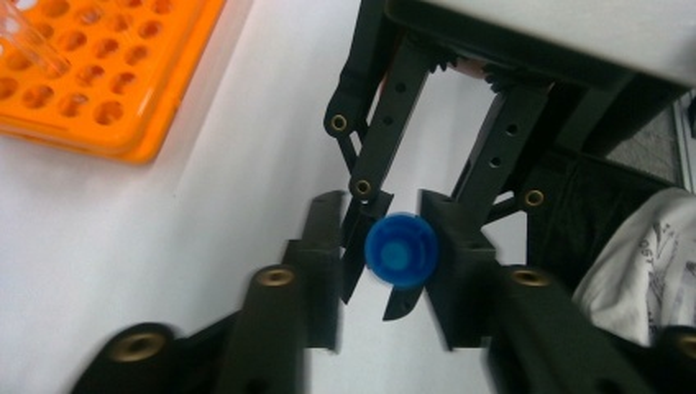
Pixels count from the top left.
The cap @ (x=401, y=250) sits 9cm from the camera.
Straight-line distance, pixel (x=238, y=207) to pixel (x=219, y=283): 5cm.
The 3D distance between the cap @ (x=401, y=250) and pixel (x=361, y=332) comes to 16cm.
